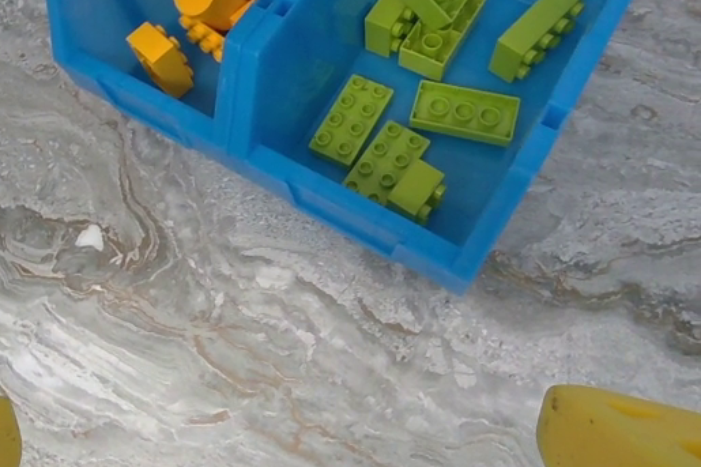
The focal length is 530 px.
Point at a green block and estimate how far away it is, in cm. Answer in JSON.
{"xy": [523, 46], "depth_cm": 33.1}
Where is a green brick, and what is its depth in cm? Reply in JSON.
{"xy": [360, 105], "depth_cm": 35.9}
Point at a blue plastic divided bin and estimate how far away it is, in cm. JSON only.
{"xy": [253, 110], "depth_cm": 29.1}
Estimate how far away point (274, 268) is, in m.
0.341
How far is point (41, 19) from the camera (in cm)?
45.7
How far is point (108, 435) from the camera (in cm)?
31.9
